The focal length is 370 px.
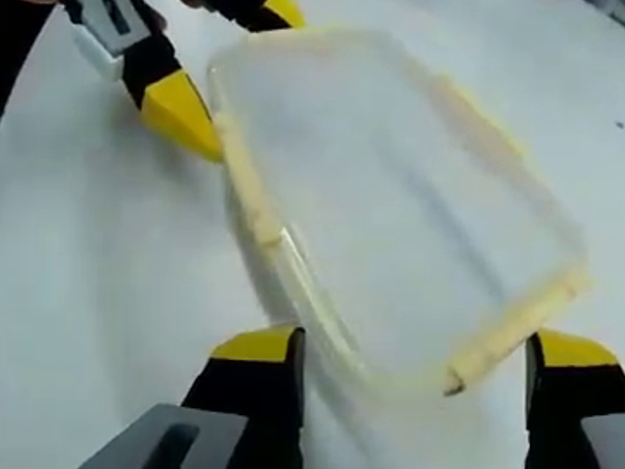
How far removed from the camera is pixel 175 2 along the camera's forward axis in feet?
1.15

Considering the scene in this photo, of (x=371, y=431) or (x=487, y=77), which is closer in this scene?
(x=371, y=431)

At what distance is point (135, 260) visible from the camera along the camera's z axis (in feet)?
0.59

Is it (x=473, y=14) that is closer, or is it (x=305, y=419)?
(x=305, y=419)

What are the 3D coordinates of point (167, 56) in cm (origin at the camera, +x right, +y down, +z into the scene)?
(-7.1, -7.5, 14.4)

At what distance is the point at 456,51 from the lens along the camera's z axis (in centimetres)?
32.2

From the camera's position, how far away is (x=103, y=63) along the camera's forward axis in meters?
0.13

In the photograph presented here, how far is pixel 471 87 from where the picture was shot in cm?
28.4

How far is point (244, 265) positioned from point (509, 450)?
0.15m

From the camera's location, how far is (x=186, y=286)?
17.5cm

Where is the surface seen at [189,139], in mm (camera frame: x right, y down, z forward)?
(-56, -39, 154)

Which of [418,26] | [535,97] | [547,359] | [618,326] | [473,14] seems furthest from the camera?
[473,14]

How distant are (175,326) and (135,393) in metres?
0.04

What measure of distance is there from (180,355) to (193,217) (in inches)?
2.96

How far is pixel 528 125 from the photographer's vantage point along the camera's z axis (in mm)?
261

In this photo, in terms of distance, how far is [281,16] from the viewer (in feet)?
0.59

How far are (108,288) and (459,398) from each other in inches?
6.97

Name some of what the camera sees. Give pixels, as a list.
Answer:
- container (392,205)
